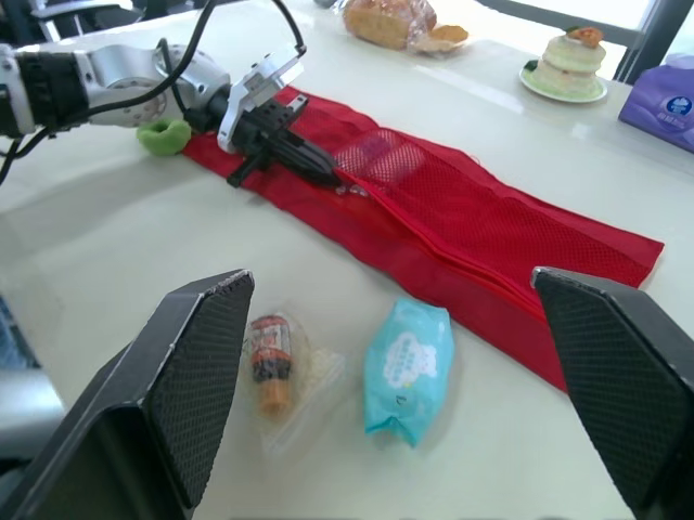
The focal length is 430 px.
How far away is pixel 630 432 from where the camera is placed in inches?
2.70

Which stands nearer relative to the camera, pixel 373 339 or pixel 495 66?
pixel 373 339

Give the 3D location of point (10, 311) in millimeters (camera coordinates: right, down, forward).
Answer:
(-249, 41, 307)

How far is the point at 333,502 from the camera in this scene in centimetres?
22.2

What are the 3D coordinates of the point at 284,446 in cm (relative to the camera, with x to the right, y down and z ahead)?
(-3.6, 11.0, 24.1)

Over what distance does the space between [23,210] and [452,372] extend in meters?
0.396

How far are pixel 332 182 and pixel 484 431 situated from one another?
0.245m

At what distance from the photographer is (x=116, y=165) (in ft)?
1.408

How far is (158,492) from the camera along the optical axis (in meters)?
0.064

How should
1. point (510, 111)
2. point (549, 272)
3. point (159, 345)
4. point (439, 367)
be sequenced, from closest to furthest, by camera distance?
point (159, 345)
point (549, 272)
point (439, 367)
point (510, 111)

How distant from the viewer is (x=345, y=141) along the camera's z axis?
443 millimetres

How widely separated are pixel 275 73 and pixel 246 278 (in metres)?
0.293

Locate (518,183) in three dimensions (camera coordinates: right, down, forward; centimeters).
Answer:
(17.2, -7.4, 42.4)

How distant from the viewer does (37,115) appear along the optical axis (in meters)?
0.334

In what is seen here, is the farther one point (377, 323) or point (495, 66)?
point (495, 66)

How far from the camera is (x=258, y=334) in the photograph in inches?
11.04

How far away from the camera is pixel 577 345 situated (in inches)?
3.30

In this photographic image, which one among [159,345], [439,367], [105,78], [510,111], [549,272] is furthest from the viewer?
[510,111]

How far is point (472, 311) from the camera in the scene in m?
0.310

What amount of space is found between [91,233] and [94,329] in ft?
0.347

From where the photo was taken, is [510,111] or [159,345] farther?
[510,111]

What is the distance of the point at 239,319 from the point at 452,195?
33.3cm

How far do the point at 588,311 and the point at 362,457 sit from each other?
194 mm
